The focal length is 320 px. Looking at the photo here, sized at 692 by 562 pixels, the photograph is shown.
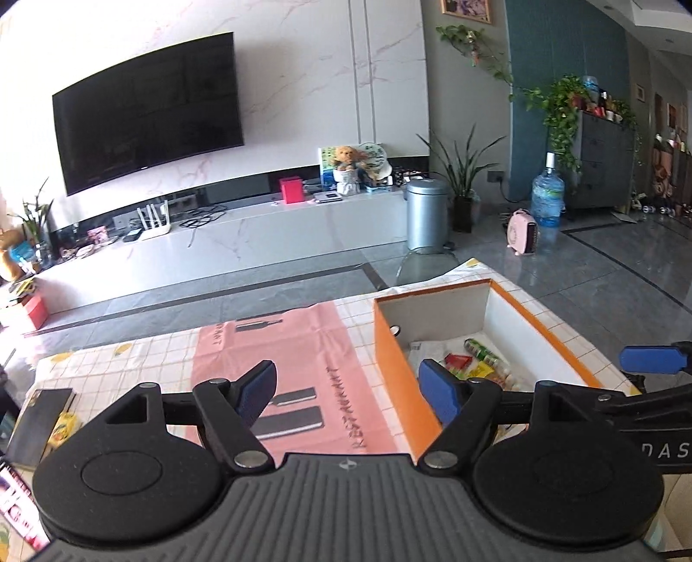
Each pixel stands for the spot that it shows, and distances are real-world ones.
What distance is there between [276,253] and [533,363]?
1.586 meters

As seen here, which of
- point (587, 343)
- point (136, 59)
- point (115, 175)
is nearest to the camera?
point (587, 343)

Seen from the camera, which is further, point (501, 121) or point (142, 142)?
point (501, 121)

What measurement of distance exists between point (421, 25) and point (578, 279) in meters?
1.858

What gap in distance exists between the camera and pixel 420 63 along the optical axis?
169.0cm

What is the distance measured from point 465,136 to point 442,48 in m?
0.677

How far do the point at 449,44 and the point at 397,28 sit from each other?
1.325ft

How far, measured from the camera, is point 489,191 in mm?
2288

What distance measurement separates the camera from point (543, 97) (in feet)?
5.999

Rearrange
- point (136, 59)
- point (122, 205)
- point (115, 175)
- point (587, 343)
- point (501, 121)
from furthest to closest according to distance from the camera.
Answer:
point (501, 121) → point (122, 205) → point (115, 175) → point (136, 59) → point (587, 343)

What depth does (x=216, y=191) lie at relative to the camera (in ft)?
5.962

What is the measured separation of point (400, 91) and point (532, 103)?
3.608 feet

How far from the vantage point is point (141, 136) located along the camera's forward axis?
54.94 inches

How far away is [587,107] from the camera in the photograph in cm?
187.0

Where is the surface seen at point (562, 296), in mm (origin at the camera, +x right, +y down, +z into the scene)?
(1072, 33, 1360)

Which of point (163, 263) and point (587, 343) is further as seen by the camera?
point (163, 263)

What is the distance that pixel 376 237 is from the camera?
1938mm

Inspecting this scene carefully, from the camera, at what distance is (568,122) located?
188.9cm

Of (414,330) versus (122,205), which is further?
(122,205)

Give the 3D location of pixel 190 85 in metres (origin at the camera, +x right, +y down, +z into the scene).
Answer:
(-0.851, -1.106, 1.343)

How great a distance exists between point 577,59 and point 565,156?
1.062 meters

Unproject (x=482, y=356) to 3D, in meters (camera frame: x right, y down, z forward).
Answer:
(0.219, 0.108, 0.483)

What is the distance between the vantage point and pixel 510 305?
0.464 meters
